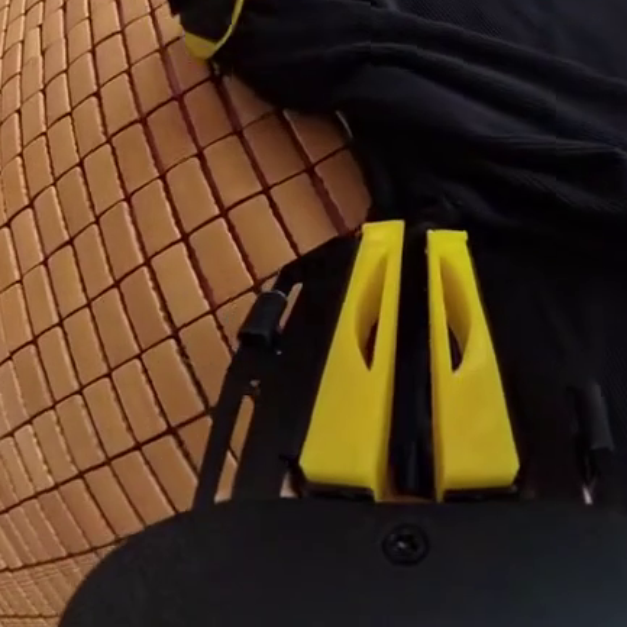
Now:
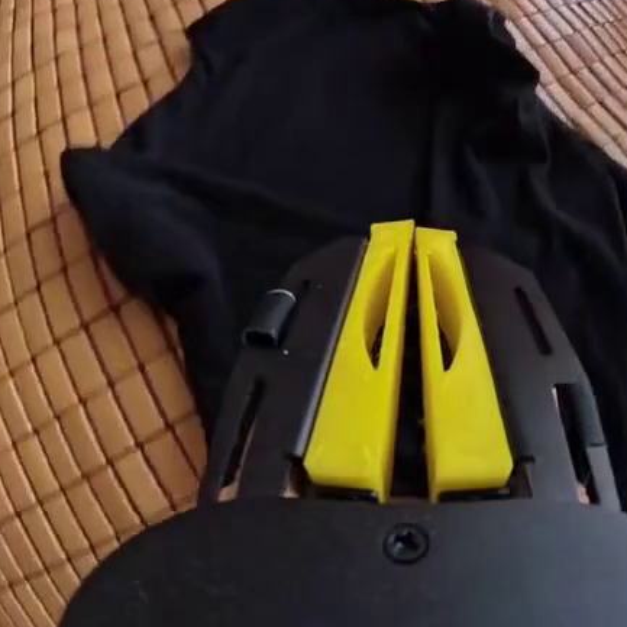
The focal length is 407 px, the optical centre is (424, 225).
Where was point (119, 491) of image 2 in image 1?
[146, 303]
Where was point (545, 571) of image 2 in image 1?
on the gripper
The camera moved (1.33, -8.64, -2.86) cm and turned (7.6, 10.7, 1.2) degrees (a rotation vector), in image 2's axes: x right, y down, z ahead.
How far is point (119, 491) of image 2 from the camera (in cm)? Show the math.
Match in image 1: (146, 303)
Lens distortion: too large to triangulate
Depth by eye ~ 15.3 cm
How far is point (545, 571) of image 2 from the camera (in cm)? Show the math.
Match in image 1: it moves with the camera, so can't triangulate
Depth by eye ~ 4.1 cm
